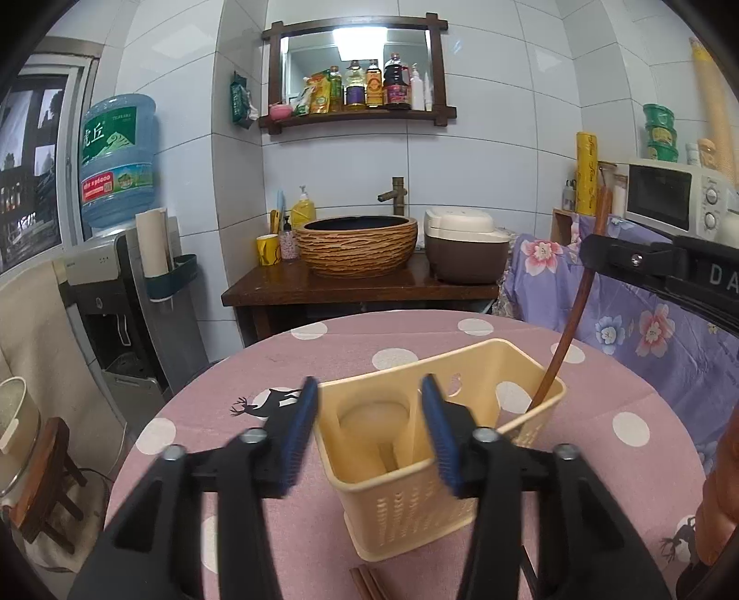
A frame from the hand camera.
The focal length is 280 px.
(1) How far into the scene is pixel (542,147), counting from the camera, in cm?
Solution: ~93.6 centimetres
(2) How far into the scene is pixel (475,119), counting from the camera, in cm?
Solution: ~91.3 centimetres
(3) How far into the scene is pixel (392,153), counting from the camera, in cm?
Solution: ~99.0 centimetres
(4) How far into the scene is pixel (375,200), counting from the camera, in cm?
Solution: ~106.9 centimetres
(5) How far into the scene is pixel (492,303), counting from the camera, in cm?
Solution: ~75.1 centimetres
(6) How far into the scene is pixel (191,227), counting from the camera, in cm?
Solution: ~71.6 centimetres
